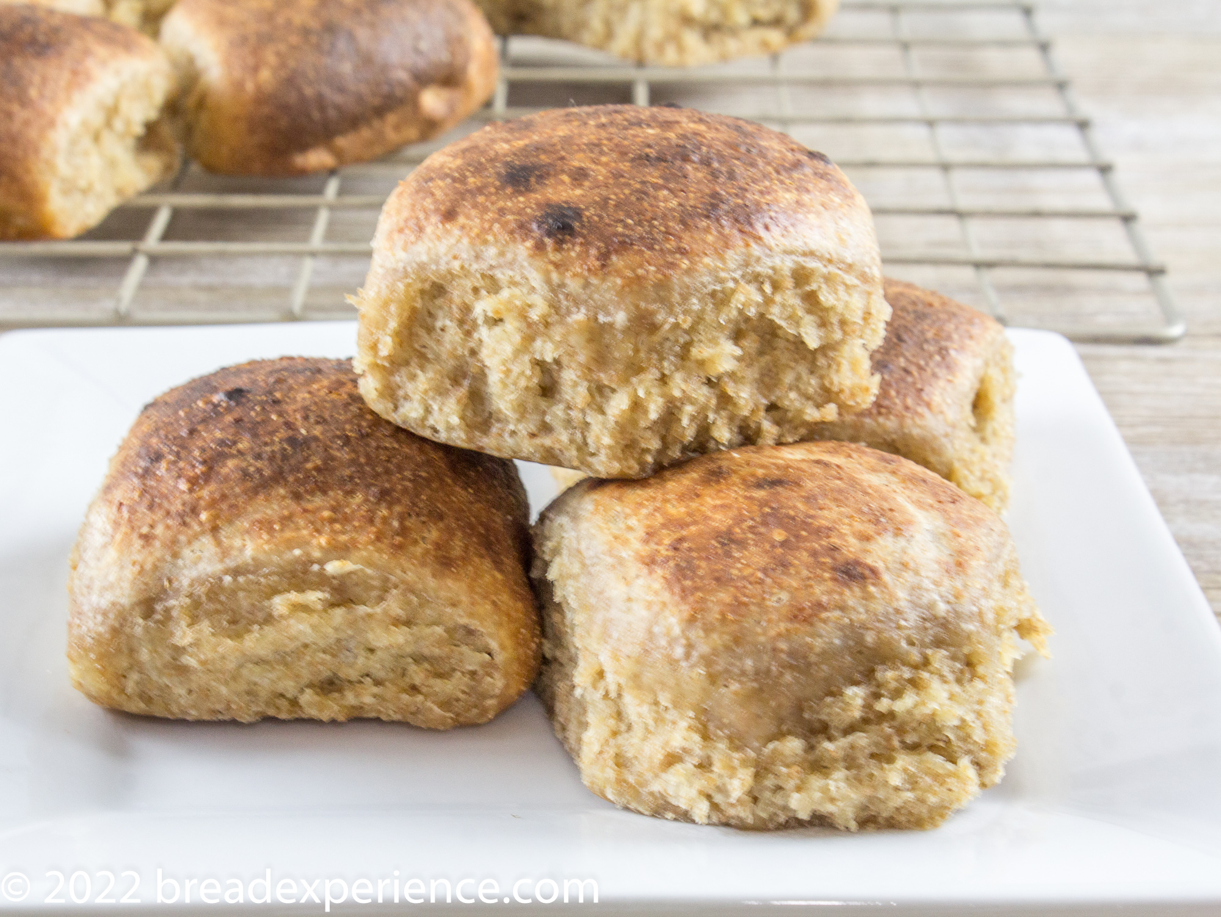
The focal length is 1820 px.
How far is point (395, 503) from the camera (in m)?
0.226
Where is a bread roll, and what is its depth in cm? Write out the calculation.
Pixel: (620, 292)
Opposite edges: (356, 303), (880, 277)
Size in pixels = √((880 − 356)² + (303 − 277)²) = 525 px
Physical size ≈ 6.5 cm
Depth = focal length × physical size ÷ size in pixels = 1820 × 6.5 ÷ 525 = 22.5 cm
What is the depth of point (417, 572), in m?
0.221
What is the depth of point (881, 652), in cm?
20.7
